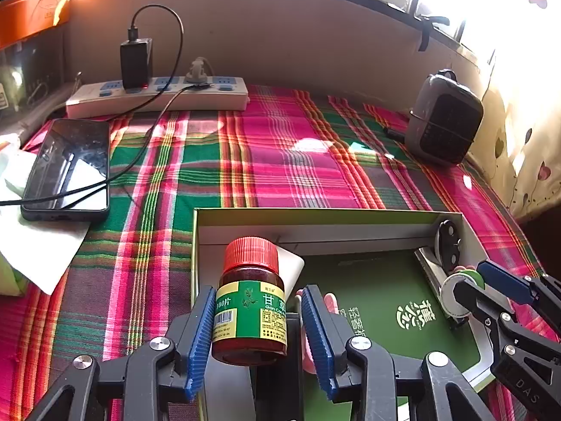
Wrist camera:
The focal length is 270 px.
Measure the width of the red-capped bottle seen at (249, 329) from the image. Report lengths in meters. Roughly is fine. 0.03 m
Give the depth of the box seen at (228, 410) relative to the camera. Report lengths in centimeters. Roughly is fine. 11 cm
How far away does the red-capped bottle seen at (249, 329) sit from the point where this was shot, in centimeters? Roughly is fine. 9 cm
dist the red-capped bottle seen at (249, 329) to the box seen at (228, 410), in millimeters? 60 mm
